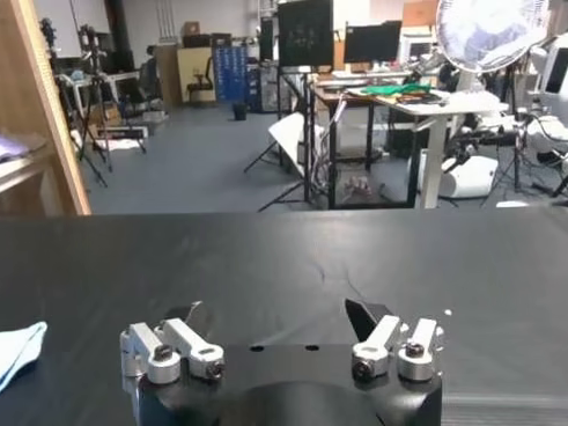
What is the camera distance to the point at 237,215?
60.0cm

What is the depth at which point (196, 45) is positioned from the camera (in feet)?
21.798

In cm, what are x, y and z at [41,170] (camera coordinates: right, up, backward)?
(-74.4, 13.0, -111.3)

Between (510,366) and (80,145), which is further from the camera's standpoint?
(80,145)

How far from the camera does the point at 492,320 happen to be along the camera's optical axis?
0.371 metres

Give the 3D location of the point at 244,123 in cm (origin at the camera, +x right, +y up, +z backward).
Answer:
(-57.5, 128.9, -548.2)

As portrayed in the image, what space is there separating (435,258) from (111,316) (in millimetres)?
377

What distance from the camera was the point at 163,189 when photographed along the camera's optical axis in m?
3.156

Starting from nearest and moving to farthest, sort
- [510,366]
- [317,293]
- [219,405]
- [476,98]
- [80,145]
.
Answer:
1. [219,405]
2. [510,366]
3. [317,293]
4. [476,98]
5. [80,145]

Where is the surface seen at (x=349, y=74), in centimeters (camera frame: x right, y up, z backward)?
(55.1, 116.8, -327.8)

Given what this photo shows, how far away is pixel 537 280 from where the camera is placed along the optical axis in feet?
1.396

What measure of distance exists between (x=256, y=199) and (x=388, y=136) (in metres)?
1.714

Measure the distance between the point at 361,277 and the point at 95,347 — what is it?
0.941 ft

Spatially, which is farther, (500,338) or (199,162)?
(199,162)

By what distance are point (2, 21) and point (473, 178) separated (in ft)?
8.590

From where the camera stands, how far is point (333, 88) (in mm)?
2457

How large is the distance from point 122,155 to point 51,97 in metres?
3.400

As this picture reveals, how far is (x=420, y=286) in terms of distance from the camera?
1.382ft

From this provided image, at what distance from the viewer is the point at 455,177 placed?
8.366 ft

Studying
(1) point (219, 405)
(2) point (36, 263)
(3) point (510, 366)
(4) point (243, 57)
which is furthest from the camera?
(4) point (243, 57)

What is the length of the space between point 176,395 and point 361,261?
0.360m

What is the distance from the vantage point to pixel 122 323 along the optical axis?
375 millimetres

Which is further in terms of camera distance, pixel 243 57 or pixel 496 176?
pixel 243 57
